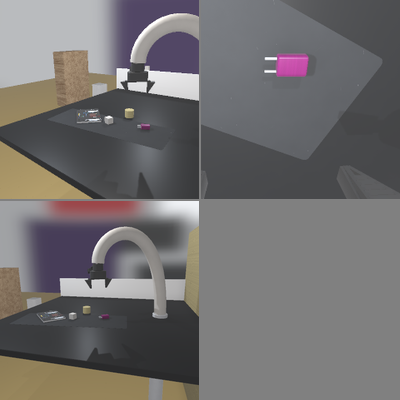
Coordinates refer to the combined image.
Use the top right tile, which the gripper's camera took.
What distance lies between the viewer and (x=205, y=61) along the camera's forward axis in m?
0.249

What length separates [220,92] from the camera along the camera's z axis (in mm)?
275

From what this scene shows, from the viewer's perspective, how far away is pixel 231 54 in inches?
10.07

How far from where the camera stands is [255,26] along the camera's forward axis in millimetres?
250

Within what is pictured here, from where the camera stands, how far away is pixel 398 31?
309 millimetres

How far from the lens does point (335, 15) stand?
0.274 meters

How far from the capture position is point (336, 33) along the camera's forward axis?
11.22 inches
